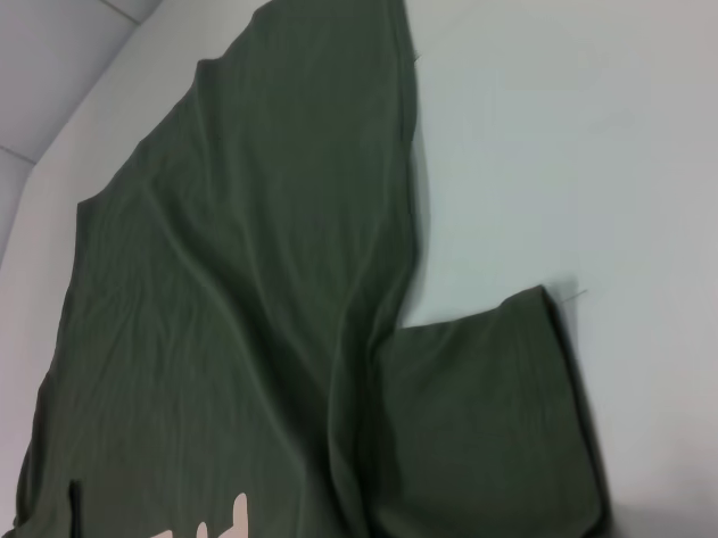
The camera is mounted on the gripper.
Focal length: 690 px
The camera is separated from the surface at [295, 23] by 58.3 cm.
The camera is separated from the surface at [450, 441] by 27.7 cm.
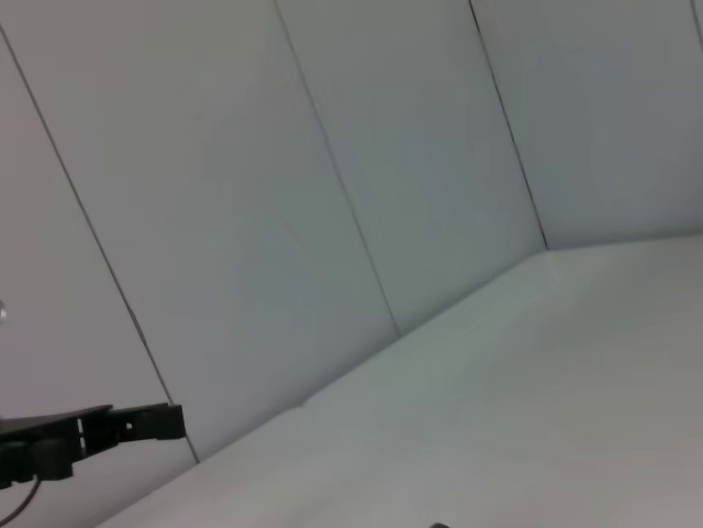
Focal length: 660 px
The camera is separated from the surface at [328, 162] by 104.6 cm.
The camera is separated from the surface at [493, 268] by 122.8 cm.
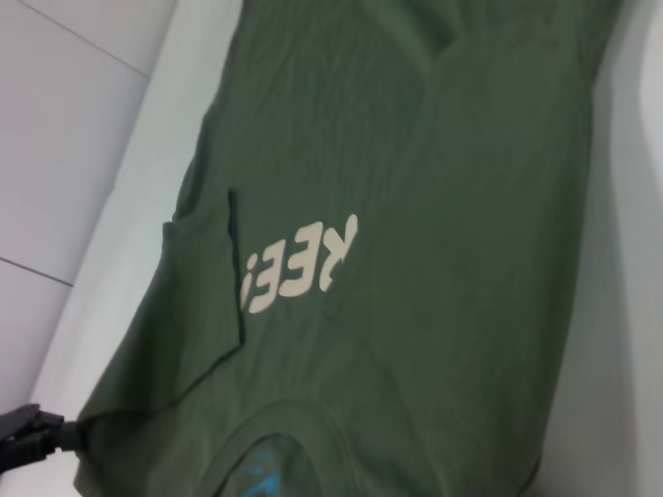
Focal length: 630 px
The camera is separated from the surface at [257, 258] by 48.4 cm.
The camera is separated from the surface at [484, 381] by 27.4 cm.
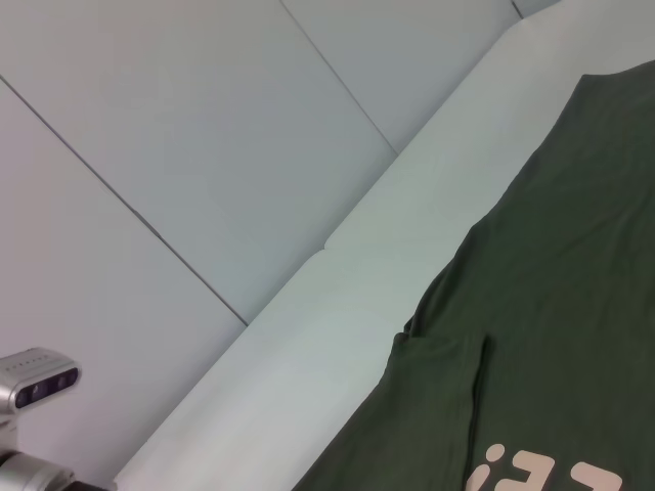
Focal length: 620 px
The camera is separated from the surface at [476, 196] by 71.5 cm.
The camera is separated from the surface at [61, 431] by 79.8 cm.
